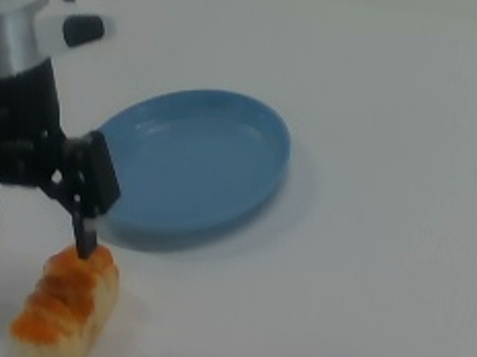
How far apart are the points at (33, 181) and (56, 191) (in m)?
0.02
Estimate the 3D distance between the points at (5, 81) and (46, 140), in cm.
5.7
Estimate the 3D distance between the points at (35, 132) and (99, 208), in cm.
7.6
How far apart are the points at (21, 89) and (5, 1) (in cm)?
7.2
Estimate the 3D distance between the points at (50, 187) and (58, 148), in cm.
3.1
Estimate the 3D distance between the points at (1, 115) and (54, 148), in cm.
5.2
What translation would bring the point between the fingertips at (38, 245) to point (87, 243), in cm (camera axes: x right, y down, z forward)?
4.2, -0.6, -2.9
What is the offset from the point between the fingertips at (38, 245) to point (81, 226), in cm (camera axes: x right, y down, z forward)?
3.9, -2.0, -3.9
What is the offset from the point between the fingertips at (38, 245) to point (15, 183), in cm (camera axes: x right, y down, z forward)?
-1.2, -5.3, -3.5
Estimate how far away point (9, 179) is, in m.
0.96
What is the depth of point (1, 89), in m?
0.90
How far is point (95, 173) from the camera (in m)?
0.93
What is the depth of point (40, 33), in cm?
89.0
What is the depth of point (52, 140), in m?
0.93
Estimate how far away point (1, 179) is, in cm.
96.3
